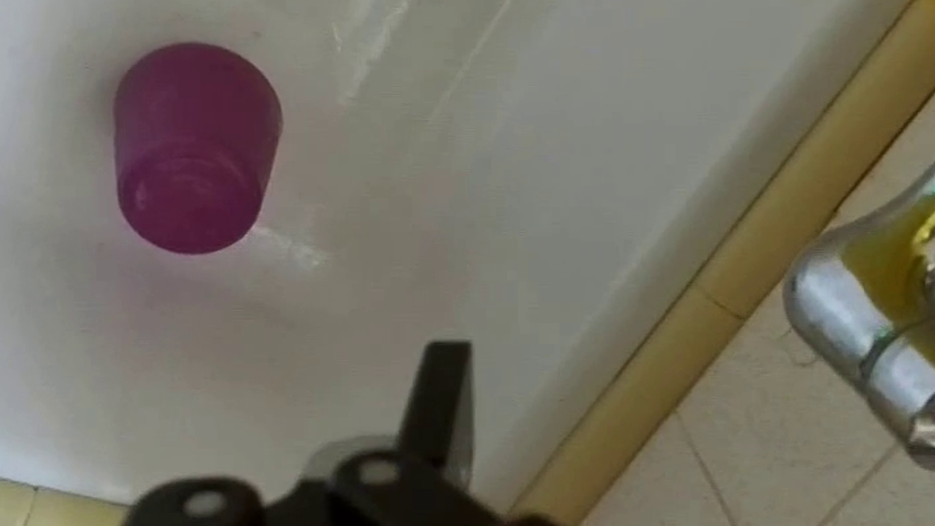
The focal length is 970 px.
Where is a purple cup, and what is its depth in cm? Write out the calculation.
Pixel: (196, 110)
Opposite edges: (115, 148), (275, 148)
Span in pixels = 275 - 115 = 160 px
Actual span ≈ 6.7 cm
Distance = focal length × actual span / span in pixels = 970 × 6.7 / 160 = 40.6 cm
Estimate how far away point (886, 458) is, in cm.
32.1
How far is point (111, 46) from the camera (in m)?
0.45
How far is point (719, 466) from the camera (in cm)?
38.0
